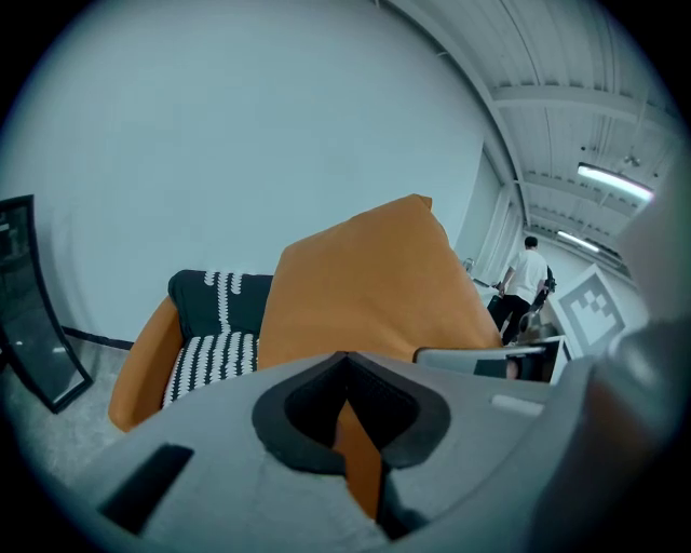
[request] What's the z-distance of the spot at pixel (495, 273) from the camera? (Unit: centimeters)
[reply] 278.4 centimeters
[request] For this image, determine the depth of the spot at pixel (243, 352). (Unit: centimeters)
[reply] 64.9 centimeters
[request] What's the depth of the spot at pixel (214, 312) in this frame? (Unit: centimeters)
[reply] 66.1 centimeters
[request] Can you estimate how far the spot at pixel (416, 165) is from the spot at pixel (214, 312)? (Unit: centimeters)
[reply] 151.0 centimeters
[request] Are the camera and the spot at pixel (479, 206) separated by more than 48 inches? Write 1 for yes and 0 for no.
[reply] 1
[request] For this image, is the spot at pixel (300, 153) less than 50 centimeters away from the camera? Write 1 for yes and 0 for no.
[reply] 0
